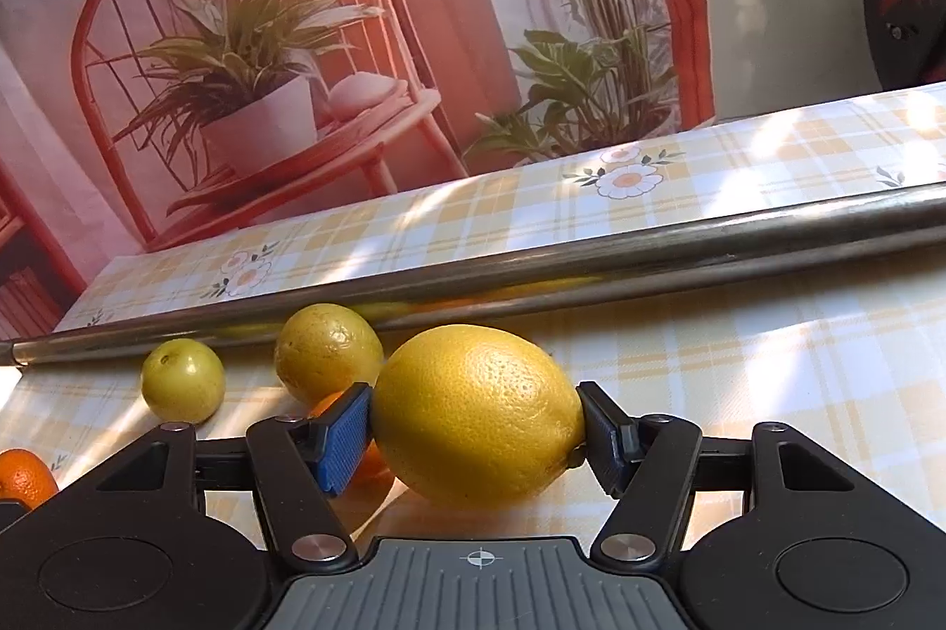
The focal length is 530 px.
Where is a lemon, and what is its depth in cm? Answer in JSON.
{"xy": [477, 418], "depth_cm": 11.8}
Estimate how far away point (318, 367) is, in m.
0.201
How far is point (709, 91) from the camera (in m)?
0.844
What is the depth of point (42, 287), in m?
0.514
